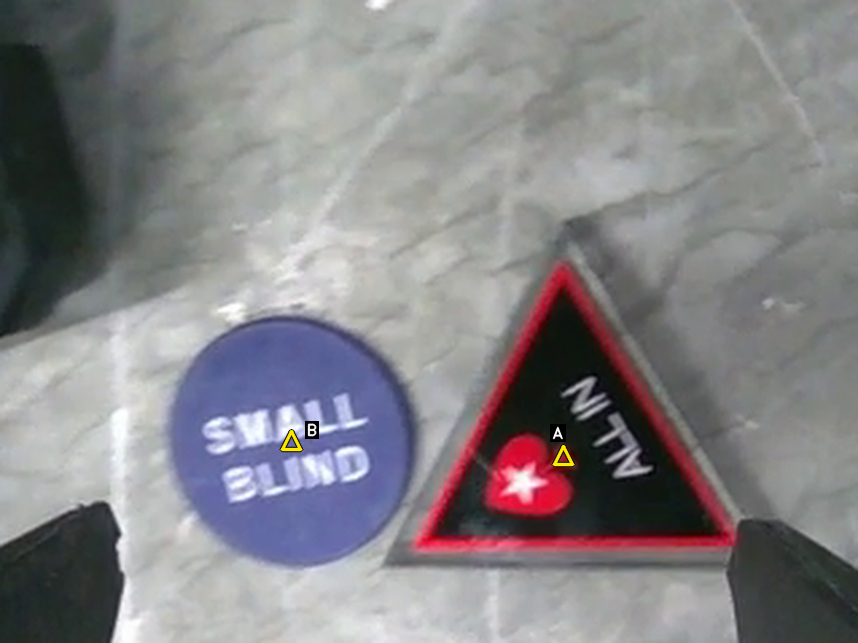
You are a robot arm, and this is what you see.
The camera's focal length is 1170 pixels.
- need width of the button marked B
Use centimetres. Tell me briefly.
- That'd be about 4.8 cm.
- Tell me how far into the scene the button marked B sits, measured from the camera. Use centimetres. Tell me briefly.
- The depth is 22.1 cm.
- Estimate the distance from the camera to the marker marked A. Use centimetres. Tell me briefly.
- 20.7 cm.
